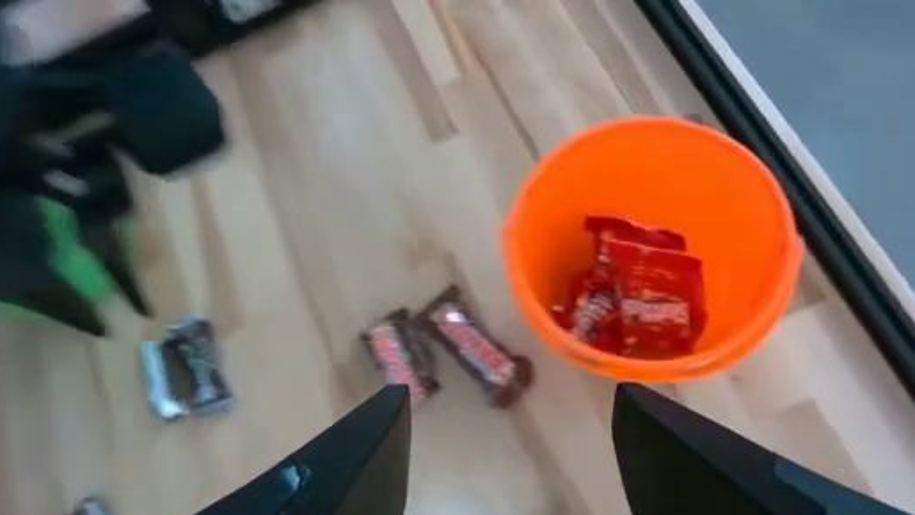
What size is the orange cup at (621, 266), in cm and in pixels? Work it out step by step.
Real span ~ 14.8 cm
Edges: (524, 315), (778, 188)
Span in pixels = sqrt((778 - 524)**2 + (315 - 188)**2) = 284 px
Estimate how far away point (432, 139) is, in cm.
48.3
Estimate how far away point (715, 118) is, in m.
0.445
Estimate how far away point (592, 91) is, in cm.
47.0
